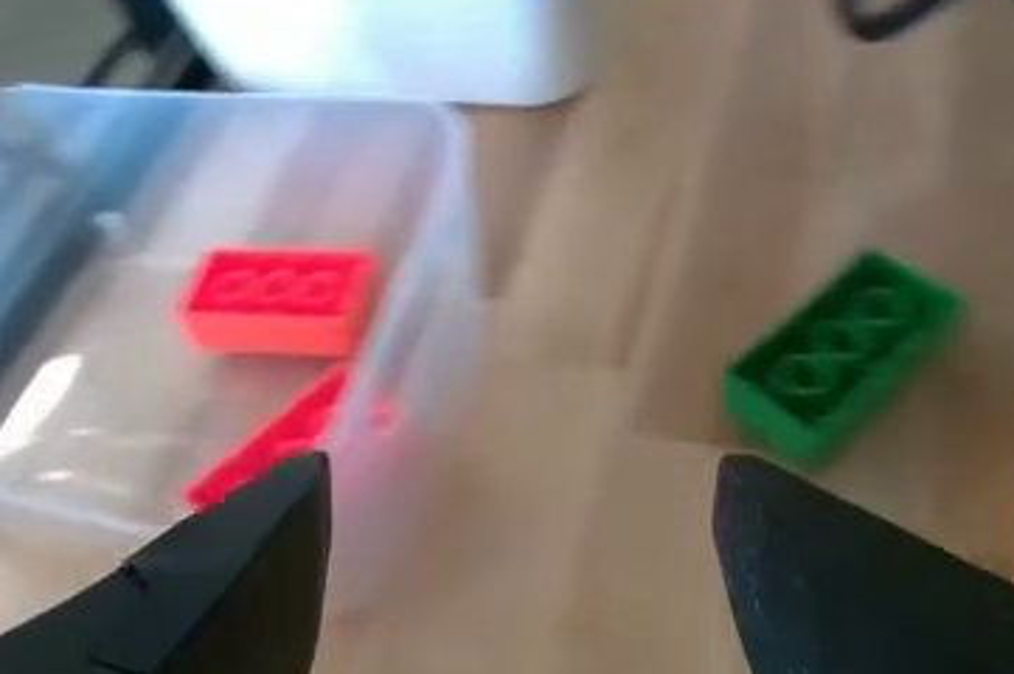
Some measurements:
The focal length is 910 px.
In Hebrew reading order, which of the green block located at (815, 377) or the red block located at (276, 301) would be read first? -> the green block
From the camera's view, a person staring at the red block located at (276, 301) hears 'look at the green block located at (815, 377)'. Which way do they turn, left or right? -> right
